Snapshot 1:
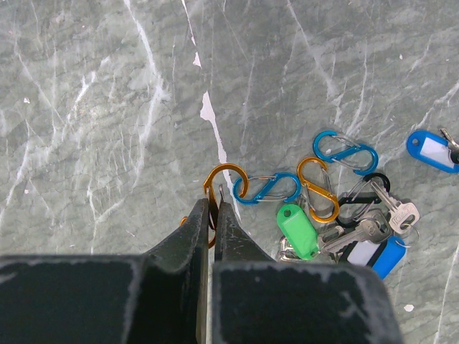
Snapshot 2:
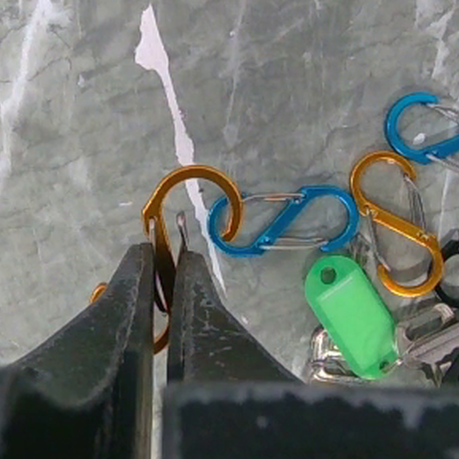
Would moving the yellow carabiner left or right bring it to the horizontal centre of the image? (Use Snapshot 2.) Left.
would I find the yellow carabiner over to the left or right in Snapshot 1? Right.
